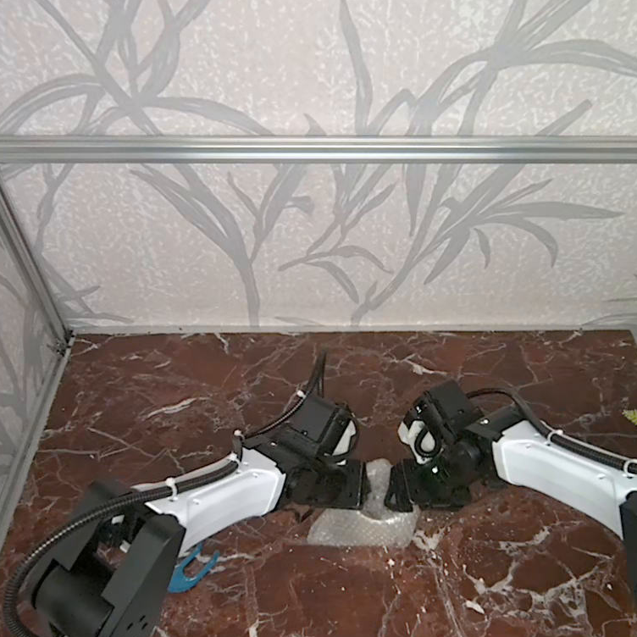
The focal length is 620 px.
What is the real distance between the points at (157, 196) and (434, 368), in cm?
57.7
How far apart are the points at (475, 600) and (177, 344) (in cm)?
71.7
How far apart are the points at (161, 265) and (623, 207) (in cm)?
82.6
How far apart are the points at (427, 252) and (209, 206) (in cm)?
39.5
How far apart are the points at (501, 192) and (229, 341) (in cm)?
56.6
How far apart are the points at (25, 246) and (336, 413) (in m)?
0.69
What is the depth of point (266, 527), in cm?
96.5
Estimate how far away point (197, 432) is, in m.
1.08
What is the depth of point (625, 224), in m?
1.10
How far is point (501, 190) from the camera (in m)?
1.05
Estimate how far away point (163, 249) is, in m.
1.13
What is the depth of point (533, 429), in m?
0.66
